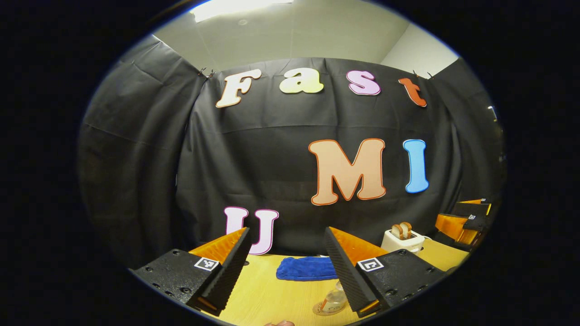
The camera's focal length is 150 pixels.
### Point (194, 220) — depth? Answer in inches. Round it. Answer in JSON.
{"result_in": 23}

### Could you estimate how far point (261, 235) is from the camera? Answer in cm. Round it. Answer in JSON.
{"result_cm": 56}

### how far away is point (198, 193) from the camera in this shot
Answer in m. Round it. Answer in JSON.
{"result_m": 0.62}

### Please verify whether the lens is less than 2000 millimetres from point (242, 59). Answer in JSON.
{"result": true}

